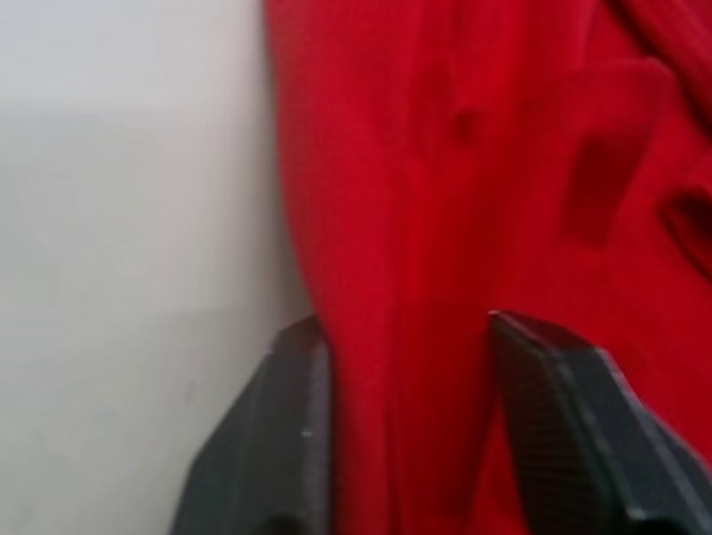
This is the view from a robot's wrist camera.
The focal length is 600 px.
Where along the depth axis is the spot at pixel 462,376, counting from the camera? Approximately 9.2 cm.
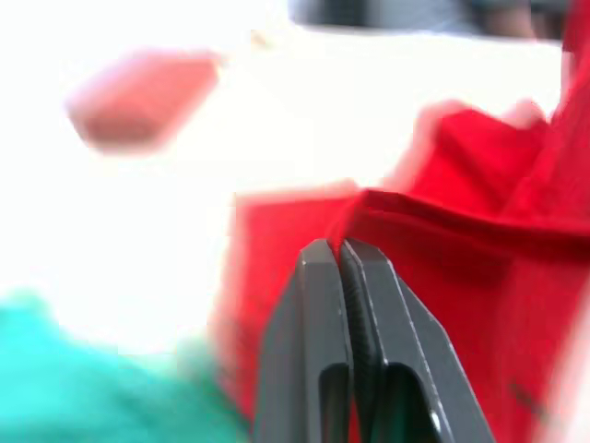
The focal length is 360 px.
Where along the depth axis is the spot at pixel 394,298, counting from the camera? Approximately 6.7 cm.
